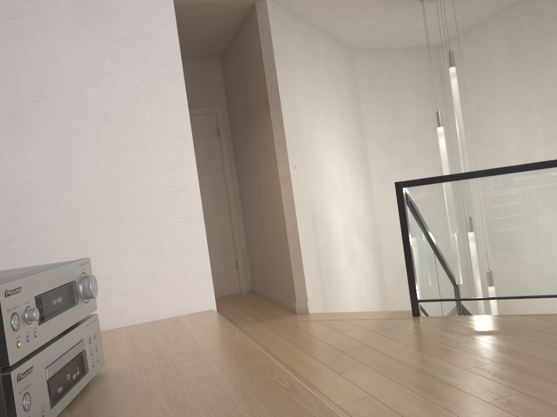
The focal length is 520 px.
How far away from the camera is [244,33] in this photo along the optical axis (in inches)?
191

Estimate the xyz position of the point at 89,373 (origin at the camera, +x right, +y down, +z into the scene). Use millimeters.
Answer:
(-264, 230, 726)

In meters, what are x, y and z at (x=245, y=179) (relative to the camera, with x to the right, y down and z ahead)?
(-0.36, -0.31, 5.57)

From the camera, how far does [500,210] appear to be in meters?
3.51

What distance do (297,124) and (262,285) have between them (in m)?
1.81

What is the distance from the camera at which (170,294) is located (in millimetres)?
1148

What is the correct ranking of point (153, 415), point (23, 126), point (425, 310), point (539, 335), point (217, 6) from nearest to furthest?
point (153, 415)
point (23, 126)
point (539, 335)
point (425, 310)
point (217, 6)

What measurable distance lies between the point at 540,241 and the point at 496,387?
1.43 meters

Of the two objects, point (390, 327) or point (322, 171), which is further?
point (322, 171)

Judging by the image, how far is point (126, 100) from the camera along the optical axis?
113 centimetres

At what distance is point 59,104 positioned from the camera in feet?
3.58

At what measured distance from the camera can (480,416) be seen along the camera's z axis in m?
2.09

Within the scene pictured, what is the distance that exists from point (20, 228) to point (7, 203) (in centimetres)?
6

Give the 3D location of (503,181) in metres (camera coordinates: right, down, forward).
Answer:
(1.52, -0.19, 3.49)

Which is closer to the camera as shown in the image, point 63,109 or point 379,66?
point 63,109

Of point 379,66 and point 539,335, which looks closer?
point 539,335

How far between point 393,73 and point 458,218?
11.2 ft

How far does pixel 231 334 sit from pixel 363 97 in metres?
5.83

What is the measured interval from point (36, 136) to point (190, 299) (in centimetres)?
47

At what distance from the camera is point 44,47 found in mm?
1086

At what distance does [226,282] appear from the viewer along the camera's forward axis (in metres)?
5.82

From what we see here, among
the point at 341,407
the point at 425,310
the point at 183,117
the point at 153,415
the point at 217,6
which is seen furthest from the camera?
the point at 217,6

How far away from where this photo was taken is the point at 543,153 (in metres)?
5.35
